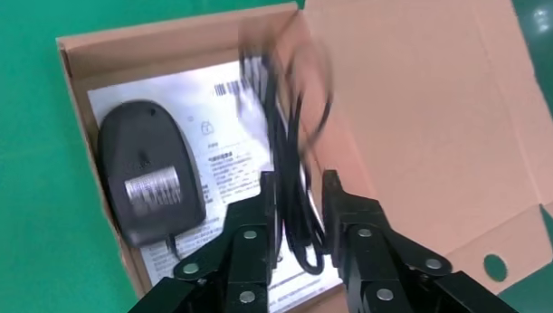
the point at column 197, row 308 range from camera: 9.1 cm
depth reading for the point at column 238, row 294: 8.5 cm
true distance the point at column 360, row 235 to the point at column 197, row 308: 4.7 cm
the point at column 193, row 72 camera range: 31.1 cm
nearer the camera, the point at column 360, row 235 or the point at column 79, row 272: The point at column 360, row 235
